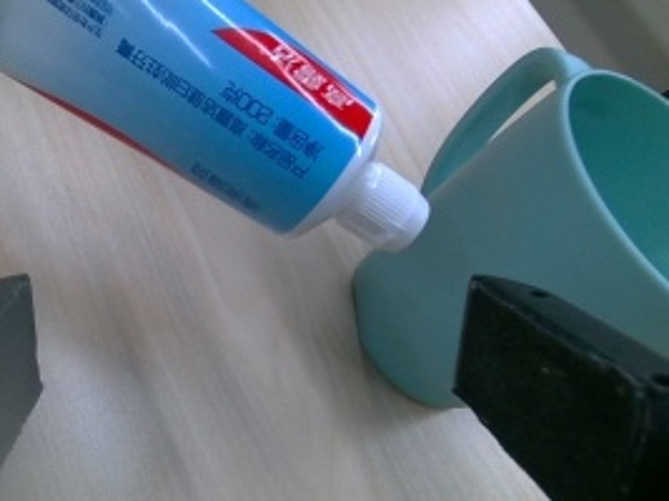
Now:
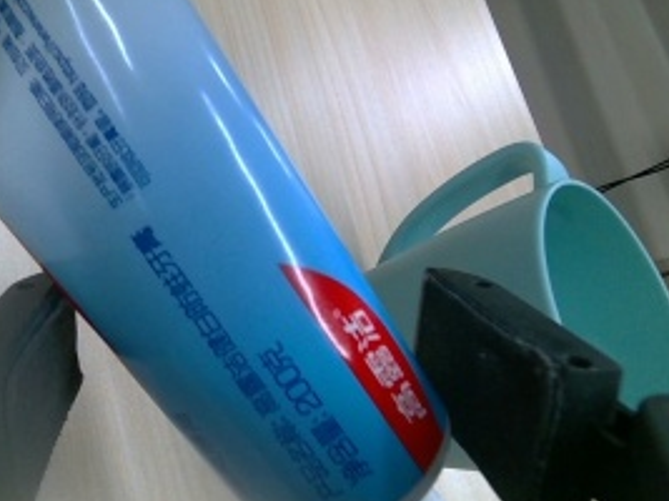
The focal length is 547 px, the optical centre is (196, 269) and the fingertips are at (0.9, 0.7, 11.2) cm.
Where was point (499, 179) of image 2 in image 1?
[521, 93]
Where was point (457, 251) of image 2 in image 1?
[484, 173]
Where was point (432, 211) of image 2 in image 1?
[457, 146]
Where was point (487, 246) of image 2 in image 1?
[514, 158]
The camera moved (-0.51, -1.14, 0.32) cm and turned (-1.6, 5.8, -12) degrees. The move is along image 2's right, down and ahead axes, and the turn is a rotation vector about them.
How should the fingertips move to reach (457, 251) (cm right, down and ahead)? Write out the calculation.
Match in image 1: (484, 173)
Lens distortion: small
With the camera's turn undone = (484, 173) rotated by (1.6, -5.8, 12) degrees = (432, 216)
Parallax in y = 216 - 251 = -35 px
Pixels from centre = 216 - 269 = -53 px
Depth = (focal length * move down - pixels from centre * move ahead) / parallax = (547 * (-1.14) - (-53) * 0.32) / (-35) = (-623.58 - (-16.96)) / (-35) = -606.62 / (-35) = 17.3 cm
Right of the camera = (x - centre x) * depth / focal length = (457 - 196) * 17.3 / 547 = 8.3 cm
Down from the camera = (y - centre y) * depth / focal length = (251 - 269) * 17.3 / 547 = -0.6 cm
From the fingertips = (right, down, depth) - fingertips = (8.3, -0.6, 17.3) - (0.9, 0.7, 11.2) = (7.4, -1.3, 6.1) cm
Between the fingers? no
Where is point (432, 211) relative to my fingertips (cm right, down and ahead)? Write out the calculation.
Match in image 1: (457, 146)
Lens distortion: small
With the camera's turn undone = (457, 146) rotated by (1.6, -5.8, 12) degrees = (414, 185)
Parallax in y = 185 - 211 = -26 px
Pixels from centre = 185 - 269 = -84 px
Depth = (focal length * move down - pixels from centre * move ahead) / parallax = (547 * (-1.14) - (-84) * 0.32) / (-26) = (-623.58 - (-26.88)) / (-26) = -596.7 / (-26) = 23.0 cm
Right of the camera = (x - centre x) * depth / focal length = (432 - 196) * 23.0 / 547 = 9.9 cm
Down from the camera = (y - centre y) * depth / focal length = (211 - 269) * 23.0 / 547 = -2.4 cm
From the fingertips = (right, down, depth) - fingertips = (9.9, -2.4, 23.0) - (0.9, 0.7, 11.2) = (9.0, -3.1, 11.8) cm
Between the fingers? no
